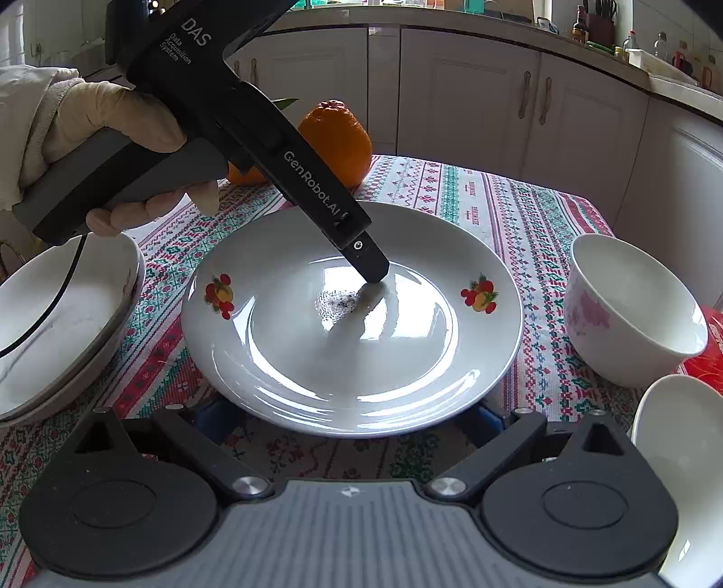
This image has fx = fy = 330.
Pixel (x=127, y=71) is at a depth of 0.096 m.
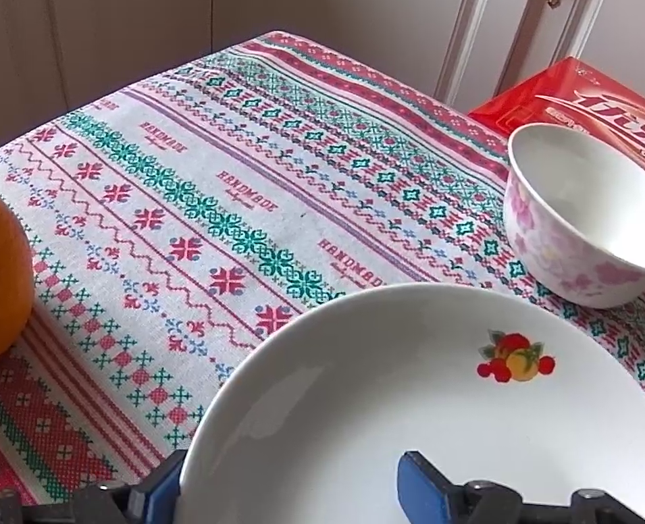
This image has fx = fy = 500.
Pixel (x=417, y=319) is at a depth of 0.173 m.
